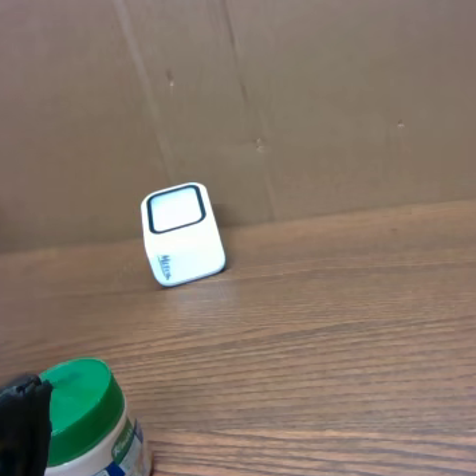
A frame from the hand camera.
the jar @ <99, 448> lateral offset ... 107 millimeters to the left
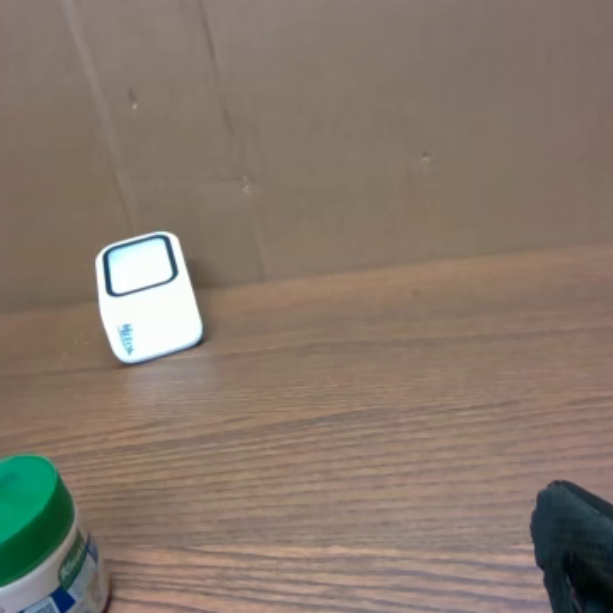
the jar @ <43, 576> lateral offset ... 107 millimeters to the left
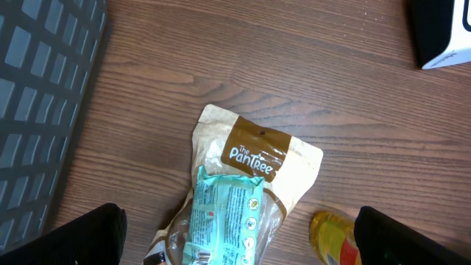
the snack bag @ <241, 148> lateral offset ... 5 millimeters to the right
